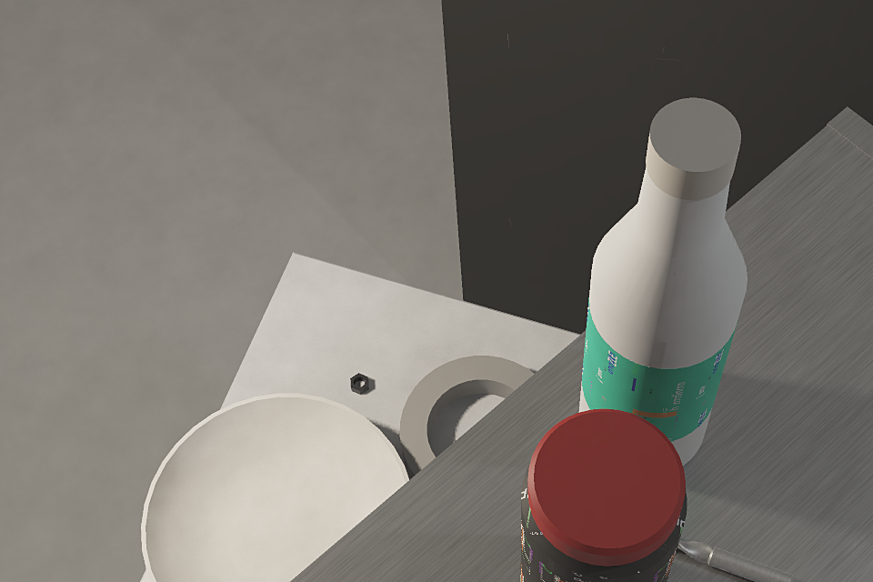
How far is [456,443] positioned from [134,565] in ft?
4.182

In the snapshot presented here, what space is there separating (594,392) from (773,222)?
16.9 cm

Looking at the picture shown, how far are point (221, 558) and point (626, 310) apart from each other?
1.711 feet

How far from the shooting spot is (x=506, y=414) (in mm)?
672

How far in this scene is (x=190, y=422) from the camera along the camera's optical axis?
1.936m

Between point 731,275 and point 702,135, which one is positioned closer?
point 702,135

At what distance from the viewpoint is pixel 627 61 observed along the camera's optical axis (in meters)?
1.332

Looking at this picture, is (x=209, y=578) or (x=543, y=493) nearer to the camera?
(x=543, y=493)

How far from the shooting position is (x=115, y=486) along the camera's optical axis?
189.5 centimetres

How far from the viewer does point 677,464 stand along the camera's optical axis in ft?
1.630

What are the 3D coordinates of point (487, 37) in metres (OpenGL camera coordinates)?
(0.050, 0.247, -1.374)

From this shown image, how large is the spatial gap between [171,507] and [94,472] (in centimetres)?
98.5

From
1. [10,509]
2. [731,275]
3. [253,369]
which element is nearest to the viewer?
[731,275]

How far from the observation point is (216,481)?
3.249ft

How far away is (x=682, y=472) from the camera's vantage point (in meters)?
0.497

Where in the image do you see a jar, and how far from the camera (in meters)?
(602, 501), 0.492 meters

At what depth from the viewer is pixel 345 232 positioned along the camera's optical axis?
6.802 ft

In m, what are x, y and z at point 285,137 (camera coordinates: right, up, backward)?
(-0.231, 0.235, -2.162)
